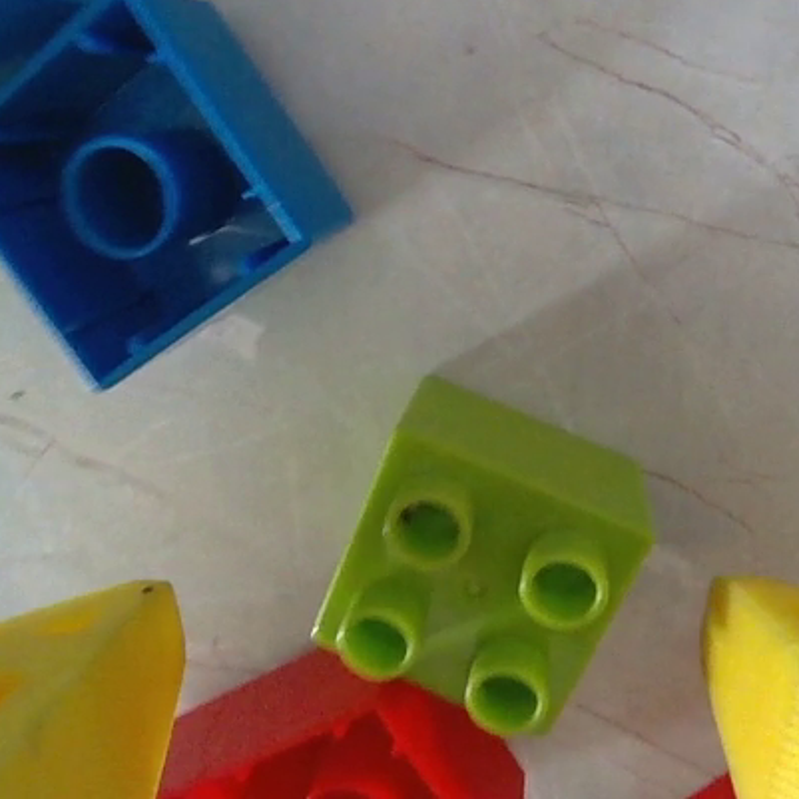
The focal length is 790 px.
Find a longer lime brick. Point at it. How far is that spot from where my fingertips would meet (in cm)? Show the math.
Where the fingertips would meet: at (439, 618), depth ≈ 9.3 cm
Longer lime brick: at (505, 531), depth ≈ 8.9 cm
Ahead = object depth − fingertip depth = 8.9 − 9.3 = -0.4 cm
Right of the fingertips ≈ 0.7 cm
Down from the fingertips ≈ -1.1 cm
Total distance = √(ahead² + right² + down²) = √((-0.4)² + 0.7² + (-1.1)²) = 1.4 cm
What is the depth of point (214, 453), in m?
0.114
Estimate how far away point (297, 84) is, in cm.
9.8
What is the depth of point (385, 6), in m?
0.094
